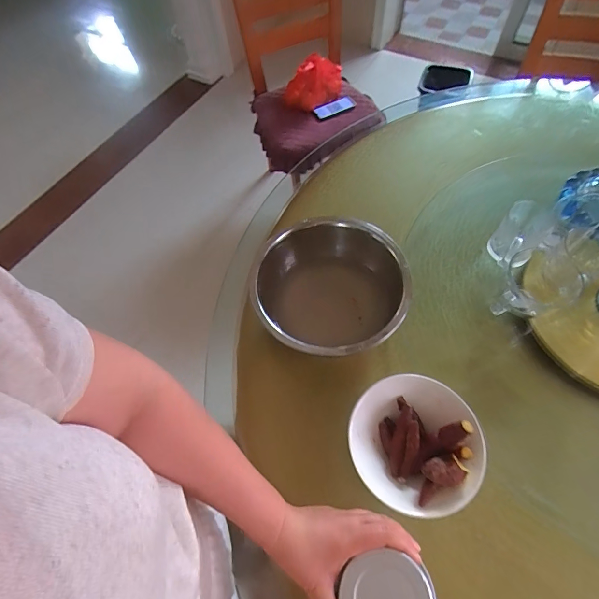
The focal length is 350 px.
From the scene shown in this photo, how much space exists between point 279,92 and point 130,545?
157.2 centimetres

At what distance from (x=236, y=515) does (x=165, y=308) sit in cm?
182.9

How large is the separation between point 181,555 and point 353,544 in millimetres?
170

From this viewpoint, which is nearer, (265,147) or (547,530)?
(547,530)

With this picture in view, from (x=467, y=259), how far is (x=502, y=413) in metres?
0.30

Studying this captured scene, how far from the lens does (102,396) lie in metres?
0.31

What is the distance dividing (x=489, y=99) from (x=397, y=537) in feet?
3.24

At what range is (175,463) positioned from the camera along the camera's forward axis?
329 millimetres

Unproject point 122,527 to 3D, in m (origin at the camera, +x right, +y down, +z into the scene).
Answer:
(-0.103, 0.133, 0.207)

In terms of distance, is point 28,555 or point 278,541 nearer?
point 28,555

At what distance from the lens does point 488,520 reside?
50.2cm

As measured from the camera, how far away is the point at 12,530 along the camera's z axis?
0.530ft

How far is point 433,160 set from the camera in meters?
0.81

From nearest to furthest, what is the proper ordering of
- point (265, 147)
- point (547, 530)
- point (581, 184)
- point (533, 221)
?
point (547, 530)
point (533, 221)
point (581, 184)
point (265, 147)

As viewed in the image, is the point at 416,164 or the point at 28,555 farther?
the point at 416,164

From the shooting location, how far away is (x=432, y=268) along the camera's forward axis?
0.69m

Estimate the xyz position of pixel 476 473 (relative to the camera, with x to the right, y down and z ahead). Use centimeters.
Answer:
(22.8, 22.4, 45.6)

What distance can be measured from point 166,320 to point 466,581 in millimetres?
1873

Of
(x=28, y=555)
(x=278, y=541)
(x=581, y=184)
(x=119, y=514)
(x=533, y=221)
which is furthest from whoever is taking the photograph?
(x=581, y=184)

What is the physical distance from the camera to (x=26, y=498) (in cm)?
16.9

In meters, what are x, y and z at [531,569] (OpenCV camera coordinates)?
(0.307, 0.357, 0.469)

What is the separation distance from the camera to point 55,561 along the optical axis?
173mm

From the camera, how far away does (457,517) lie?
516mm
